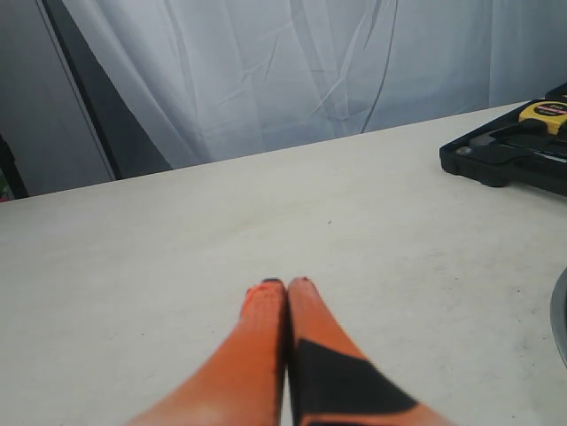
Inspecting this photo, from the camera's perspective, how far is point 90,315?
0.435 meters

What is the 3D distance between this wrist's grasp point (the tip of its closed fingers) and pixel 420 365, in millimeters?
246

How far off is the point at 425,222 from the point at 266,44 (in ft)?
1.354

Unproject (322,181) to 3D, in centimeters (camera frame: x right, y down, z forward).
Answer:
(5.5, -1.6, 59.0)

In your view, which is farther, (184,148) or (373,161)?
(184,148)

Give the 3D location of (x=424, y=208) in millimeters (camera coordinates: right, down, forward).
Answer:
(159, 16, 488)

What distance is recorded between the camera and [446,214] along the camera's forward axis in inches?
18.52

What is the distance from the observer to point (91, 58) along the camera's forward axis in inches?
30.60

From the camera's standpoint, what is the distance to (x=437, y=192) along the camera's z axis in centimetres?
51.2

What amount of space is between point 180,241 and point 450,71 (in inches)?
21.71

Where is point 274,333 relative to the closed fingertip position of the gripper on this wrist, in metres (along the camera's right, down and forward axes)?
(-0.003, -0.003, -0.030)

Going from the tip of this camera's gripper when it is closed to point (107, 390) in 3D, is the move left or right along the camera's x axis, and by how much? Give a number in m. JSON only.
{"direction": "left", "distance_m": 0.141}

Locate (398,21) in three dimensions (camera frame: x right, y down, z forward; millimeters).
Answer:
(189, -278, 714)

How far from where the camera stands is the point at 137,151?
885 mm

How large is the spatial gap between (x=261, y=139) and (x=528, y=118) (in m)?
0.431

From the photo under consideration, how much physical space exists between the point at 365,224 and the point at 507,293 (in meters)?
0.158

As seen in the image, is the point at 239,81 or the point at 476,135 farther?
the point at 239,81

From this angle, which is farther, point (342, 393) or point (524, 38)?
point (524, 38)

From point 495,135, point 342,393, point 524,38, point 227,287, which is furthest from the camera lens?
point 524,38

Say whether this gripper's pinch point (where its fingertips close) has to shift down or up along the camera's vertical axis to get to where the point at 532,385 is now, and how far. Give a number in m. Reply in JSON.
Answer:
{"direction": "down", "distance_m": 0.096}

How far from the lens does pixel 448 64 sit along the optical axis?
29.84 inches

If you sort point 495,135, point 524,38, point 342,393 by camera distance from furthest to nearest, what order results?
1. point 524,38
2. point 495,135
3. point 342,393

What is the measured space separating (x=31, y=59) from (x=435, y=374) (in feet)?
2.633

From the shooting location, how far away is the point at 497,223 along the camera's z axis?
1.446 ft

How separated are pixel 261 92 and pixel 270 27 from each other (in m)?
0.109

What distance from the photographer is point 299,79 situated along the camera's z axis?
2.472 ft

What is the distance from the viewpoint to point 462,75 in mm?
772
